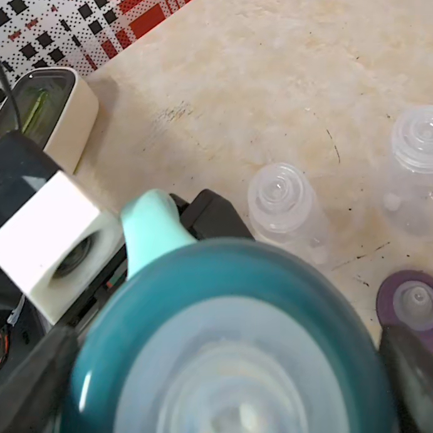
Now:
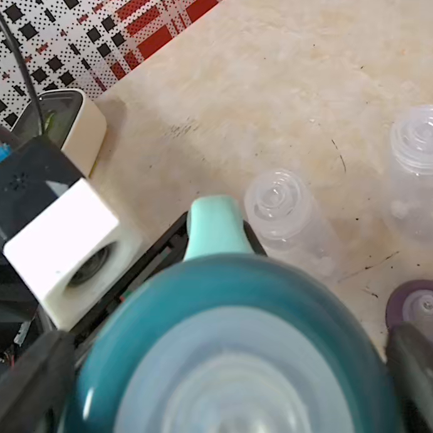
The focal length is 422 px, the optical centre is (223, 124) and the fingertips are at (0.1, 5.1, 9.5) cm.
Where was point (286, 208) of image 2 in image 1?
[288, 203]
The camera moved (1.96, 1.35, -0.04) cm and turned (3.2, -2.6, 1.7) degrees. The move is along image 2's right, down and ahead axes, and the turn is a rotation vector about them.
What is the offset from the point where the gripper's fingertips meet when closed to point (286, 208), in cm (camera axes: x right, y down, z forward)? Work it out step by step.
Match in image 1: (288, 203)
Lens distortion: small
Without the rotation = (288, 203) rotated by (-3.2, 2.6, -1.7) degrees = (311, 226)
Disparity in x = 311 - 286 = 25 px
Pixels from centre = 311 - 223 = 88 px
Depth = (focal length * move right - pixels from centre * move ahead) / disparity = (422 * 1.96 - 88 * (-0.04)) / 25 = (827.12 - (-3.52)) / 25 = 830.64 / 25 = 33.2 cm
Right of the camera ≈ 4.9 cm
Down from the camera ≈ 6.2 cm
Offset = (right, down, depth) - fingertips = (4.9, 6.2, 33.2) - (0.1, 5.1, 9.5) = (4.8, 1.1, 23.7) cm
Would closing now pinch that exact spot? no
